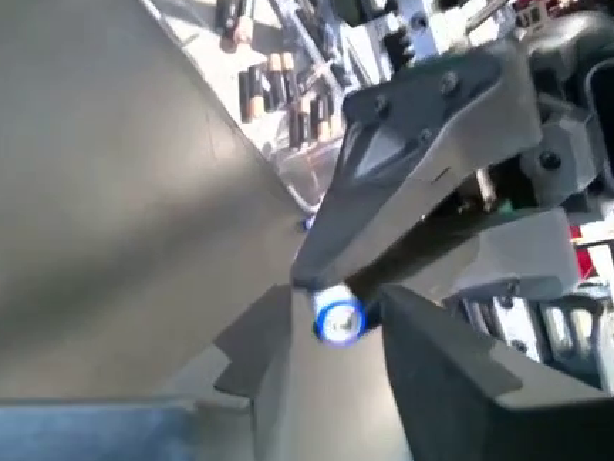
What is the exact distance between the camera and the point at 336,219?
12.2 centimetres

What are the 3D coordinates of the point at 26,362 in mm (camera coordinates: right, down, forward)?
(-114, 54, 182)

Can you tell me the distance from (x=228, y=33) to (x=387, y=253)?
0.760 ft

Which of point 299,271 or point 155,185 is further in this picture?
point 155,185

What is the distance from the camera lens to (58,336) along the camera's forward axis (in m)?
0.195

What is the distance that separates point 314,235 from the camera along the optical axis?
0.122 m

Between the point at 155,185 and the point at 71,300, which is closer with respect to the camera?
the point at 71,300

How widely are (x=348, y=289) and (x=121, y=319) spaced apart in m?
0.150

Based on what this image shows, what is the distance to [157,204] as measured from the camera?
0.842 feet

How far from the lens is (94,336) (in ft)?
0.682

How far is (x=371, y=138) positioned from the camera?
0.145 metres

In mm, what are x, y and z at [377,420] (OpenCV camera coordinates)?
(57, 155, 379)

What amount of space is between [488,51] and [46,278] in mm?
190

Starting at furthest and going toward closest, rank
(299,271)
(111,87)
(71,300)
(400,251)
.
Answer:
(111,87), (71,300), (400,251), (299,271)

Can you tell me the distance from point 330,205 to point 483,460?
0.077m

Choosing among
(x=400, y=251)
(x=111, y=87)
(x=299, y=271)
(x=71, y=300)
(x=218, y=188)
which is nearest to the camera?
(x=299, y=271)

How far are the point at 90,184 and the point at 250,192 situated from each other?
121mm

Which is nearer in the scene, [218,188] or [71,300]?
[71,300]

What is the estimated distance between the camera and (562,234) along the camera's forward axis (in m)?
0.135

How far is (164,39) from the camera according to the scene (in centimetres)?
29.6

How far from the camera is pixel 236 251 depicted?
29.8 cm

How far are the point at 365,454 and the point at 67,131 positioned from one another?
303 mm

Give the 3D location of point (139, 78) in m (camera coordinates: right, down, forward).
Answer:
(-0.099, -0.090, 0.271)
